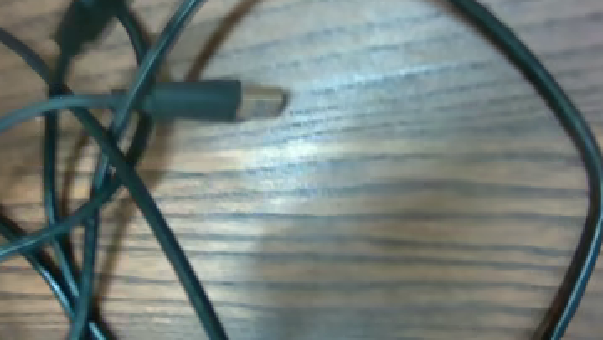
### I'd like the distance from the camera to the point at (22, 290).
18.5cm

### In this picture, how far from the camera is the point at (553, 278)?
16.4cm

### Measure the point at (553, 278) to the point at (19, 325), straight line.
17.8cm

### From this vantage point, how far off is the point at (158, 27)?
17.6cm

